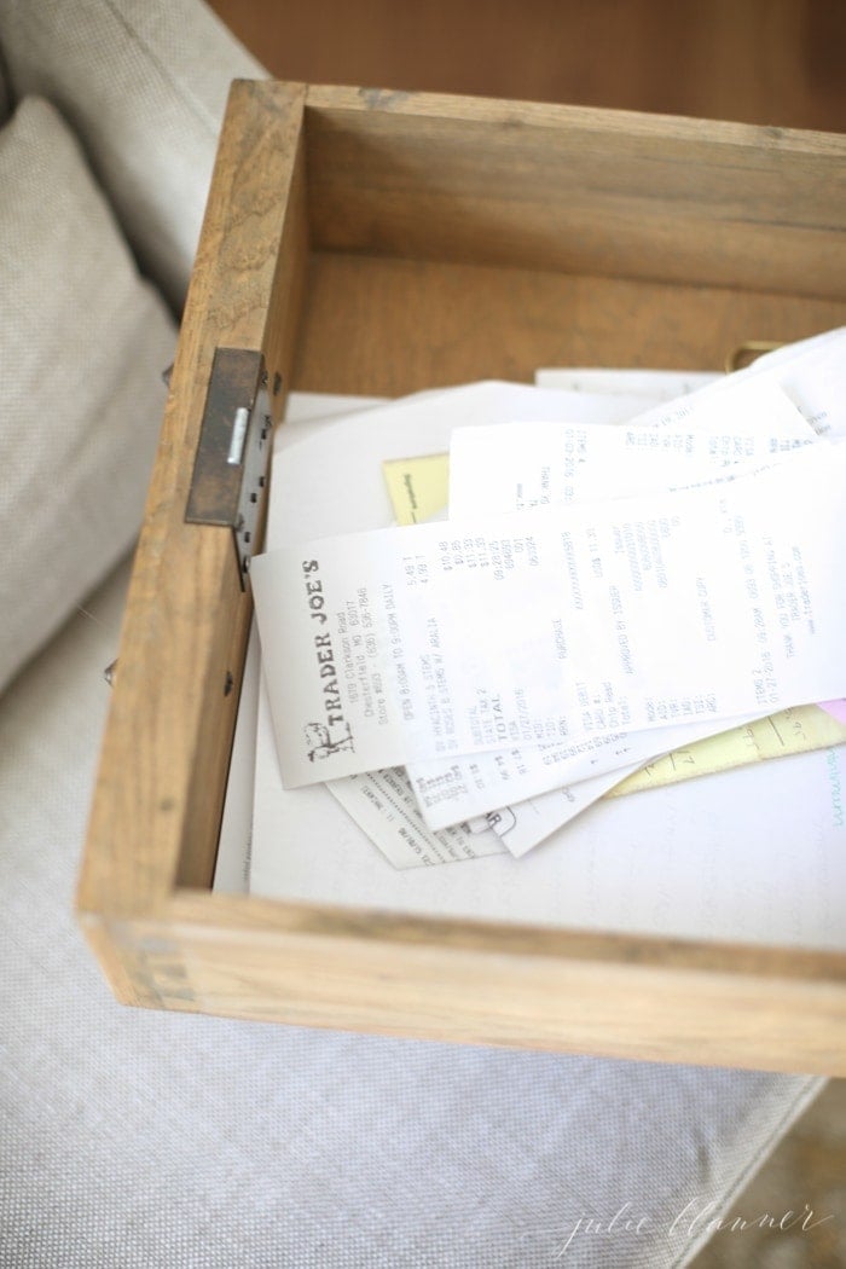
1. I need the width of the white paper located at (372, 508).
A: 21 in
B: 12 in
C: 7 in
C
2. What size is the metal hinge located at (233, 450) along its longest edge?
A: 1 in
B: 3 in
C: 2 in
B
3. How big is the box side panel located at (198, 558) along its longest side?
A: 11 in
B: 18 in
A
4. Please report the distance between the lens and the metal hinge located at (233, 450).
A: 14 in
B: 22 in
B
5. For the box side panel located at (198, 558) and the white paper located at (372, 508), whose distance to the camera is larger?
A: the box side panel
B: the white paper
B
6. What is the distance between the white paper located at (372, 508) and the box side panel located at (198, 558), measured point to point?
A: 9 in
B: 4 in
C: 20 in
B
